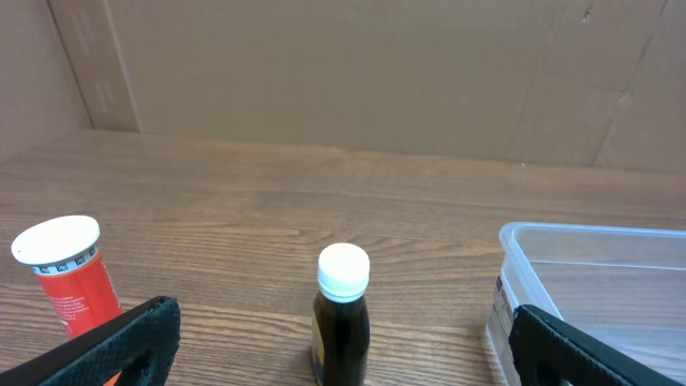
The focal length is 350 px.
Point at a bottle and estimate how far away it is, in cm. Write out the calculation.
Position in the image: (341, 317)
Edges: (314, 314), (367, 314)
Size in pixels = 367 - 314 = 53 px
Actual size ≈ 3.1 cm
Depth = focal length × actual size / size in pixels = 350 × 3.1 / 53 = 20.5 cm
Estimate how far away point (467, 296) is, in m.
0.330
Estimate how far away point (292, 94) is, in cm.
57.4
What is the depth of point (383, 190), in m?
0.497
